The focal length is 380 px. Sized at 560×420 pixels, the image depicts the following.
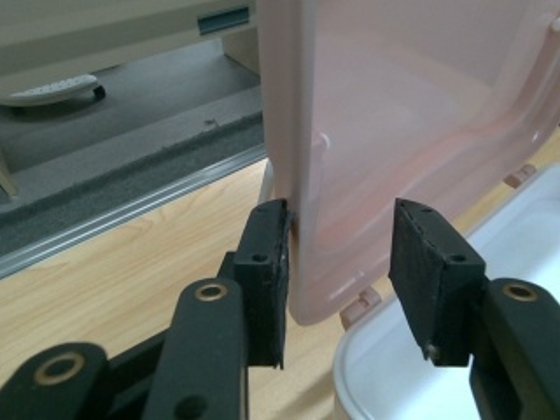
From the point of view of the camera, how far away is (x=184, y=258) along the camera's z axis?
0.359m

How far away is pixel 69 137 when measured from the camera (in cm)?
154.8

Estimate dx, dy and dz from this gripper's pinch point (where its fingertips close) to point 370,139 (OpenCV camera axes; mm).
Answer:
(24, -38, 55)

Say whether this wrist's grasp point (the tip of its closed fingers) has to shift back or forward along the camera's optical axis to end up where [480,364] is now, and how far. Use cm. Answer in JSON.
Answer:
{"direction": "back", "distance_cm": 4.4}

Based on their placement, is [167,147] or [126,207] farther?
[167,147]

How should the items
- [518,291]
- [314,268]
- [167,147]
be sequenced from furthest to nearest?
[167,147]
[314,268]
[518,291]

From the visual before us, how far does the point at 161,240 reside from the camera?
0.375 metres

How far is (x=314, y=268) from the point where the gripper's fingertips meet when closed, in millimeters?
33

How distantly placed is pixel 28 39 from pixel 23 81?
0.417ft

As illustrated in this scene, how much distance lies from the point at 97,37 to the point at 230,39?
88.0 centimetres

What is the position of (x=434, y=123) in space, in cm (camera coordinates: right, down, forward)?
(8.2, -4.6, 19.5)

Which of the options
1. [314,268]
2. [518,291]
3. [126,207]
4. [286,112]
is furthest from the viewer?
[126,207]

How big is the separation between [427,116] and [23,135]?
70.13 inches

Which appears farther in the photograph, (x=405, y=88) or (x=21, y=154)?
(x=21, y=154)

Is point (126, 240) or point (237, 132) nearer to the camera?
point (126, 240)

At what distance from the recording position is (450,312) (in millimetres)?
72

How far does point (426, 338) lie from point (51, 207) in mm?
1425

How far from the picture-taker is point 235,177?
1.436 ft

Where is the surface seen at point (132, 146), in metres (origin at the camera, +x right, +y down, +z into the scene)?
(-0.568, -0.247, 1.487)

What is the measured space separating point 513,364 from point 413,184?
0.488 ft

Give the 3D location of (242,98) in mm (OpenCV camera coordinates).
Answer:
(-167, -499, 1710)

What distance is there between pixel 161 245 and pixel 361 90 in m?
0.278

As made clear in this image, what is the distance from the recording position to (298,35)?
0.248ft

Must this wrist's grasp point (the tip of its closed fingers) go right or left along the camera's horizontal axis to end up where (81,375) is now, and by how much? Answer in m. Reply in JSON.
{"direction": "left", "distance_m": 0.044}

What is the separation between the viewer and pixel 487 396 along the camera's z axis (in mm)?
63

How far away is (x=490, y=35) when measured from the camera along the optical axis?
18.7 cm

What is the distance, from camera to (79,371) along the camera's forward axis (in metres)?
0.054
